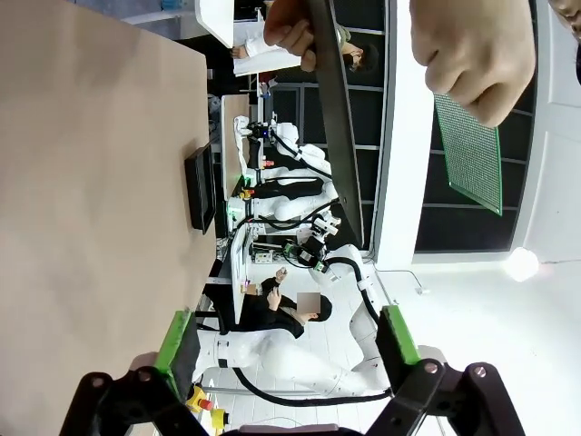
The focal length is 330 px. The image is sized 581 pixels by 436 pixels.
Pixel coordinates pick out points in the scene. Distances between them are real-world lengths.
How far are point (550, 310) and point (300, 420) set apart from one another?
4.105 meters

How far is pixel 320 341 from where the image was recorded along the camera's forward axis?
154.68 inches

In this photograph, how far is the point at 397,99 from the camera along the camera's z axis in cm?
421.3

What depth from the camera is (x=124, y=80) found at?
361 mm

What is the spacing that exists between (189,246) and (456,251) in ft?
18.917

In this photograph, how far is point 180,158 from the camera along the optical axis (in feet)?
2.045

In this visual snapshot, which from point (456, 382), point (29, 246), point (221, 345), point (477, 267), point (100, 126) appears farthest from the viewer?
point (477, 267)

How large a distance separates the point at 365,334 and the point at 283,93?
4196mm

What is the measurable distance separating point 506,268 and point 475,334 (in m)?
2.099

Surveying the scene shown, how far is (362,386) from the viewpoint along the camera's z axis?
2.848 ft

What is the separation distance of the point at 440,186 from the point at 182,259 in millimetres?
5110

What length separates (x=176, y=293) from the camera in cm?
60.6

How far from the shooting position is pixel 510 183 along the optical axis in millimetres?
4886

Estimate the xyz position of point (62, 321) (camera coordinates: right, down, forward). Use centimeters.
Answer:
(-21.3, 9.1, 24.6)

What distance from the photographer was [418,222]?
5.033 metres

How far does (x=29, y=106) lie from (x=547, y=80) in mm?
6122

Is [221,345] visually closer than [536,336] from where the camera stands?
Yes

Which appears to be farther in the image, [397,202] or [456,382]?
[397,202]

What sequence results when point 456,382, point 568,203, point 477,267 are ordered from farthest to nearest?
point 477,267 → point 568,203 → point 456,382

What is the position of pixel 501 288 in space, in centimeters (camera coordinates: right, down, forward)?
(343.7, 106.3, 451.4)

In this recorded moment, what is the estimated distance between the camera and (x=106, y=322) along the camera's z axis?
13.04 inches

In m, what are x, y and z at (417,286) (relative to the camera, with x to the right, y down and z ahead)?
(1.979, 0.991, 4.812)

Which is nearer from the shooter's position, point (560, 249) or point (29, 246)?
point (29, 246)
